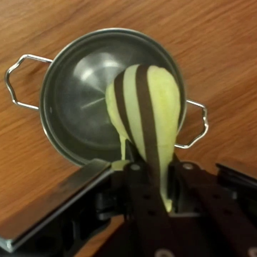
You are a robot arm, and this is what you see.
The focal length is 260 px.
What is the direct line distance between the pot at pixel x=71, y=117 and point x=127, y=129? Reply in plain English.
Taking depth into account, the pot at pixel x=71, y=117 and point x=127, y=129 are 6.8 cm apart.
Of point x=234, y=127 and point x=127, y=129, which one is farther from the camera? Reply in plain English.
Comparing point x=127, y=129 with point x=234, y=127, the object at greater depth is point x=234, y=127.
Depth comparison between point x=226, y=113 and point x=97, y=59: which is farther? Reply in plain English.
For point x=226, y=113 versus point x=97, y=59, the deeper object is point x=226, y=113.
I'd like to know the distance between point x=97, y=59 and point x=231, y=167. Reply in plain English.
The distance from point x=97, y=59 to point x=231, y=167 is 11.8 cm.
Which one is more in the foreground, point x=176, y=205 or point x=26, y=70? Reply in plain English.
Of point x=176, y=205 and point x=26, y=70, nearest the camera position is point x=176, y=205.
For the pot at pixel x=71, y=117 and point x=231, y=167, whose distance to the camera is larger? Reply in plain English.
In terms of distance to the camera, between the pot at pixel x=71, y=117 and point x=231, y=167 the larger belongs to the pot at pixel x=71, y=117.
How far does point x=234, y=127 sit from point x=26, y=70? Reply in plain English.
Taking depth into account, point x=26, y=70 and point x=234, y=127 are 18.0 cm apart.
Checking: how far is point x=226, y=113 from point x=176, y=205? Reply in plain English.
Measured point to point, point x=226, y=113 and point x=176, y=205 are 12.7 cm apart.
